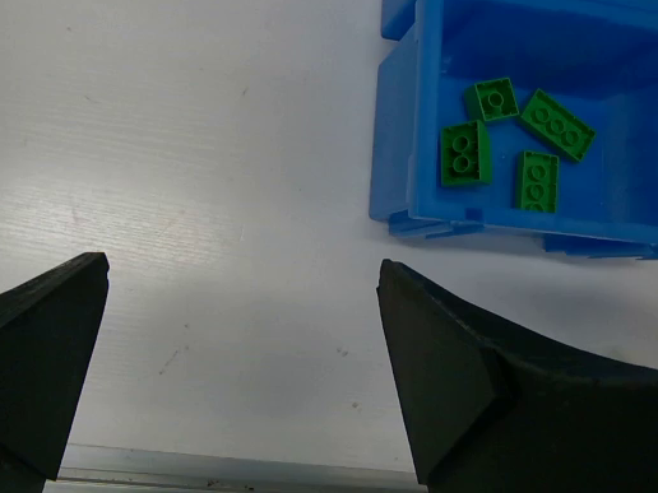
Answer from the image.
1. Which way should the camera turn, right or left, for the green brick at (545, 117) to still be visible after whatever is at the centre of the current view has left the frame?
Right
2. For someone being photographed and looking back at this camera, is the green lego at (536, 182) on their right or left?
Left
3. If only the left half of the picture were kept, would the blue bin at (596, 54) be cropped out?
Yes
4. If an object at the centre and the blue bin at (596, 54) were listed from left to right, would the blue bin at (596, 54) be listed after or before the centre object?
After
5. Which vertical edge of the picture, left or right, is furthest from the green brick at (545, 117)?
Left
